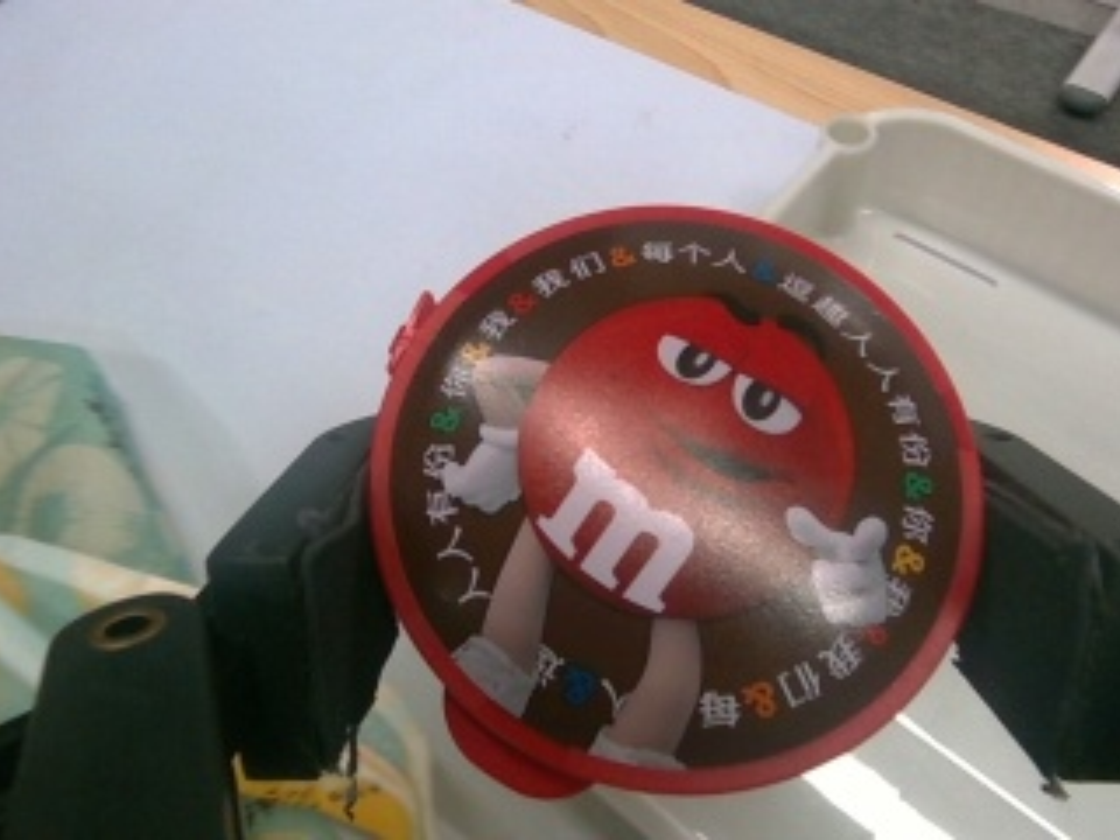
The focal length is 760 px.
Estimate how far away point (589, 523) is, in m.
0.08
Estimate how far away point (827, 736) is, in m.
0.07
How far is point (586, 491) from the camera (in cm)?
7.8
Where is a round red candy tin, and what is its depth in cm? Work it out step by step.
Pixel: (673, 467)
Endpoints: (372, 500), (978, 500)
Apparent size = 978 - 372 = 606 px
Actual size ≈ 6.3 cm
Distance from the camera = focal length * actual size / apparent size = 760 * 6.3 / 606 = 7.9 cm
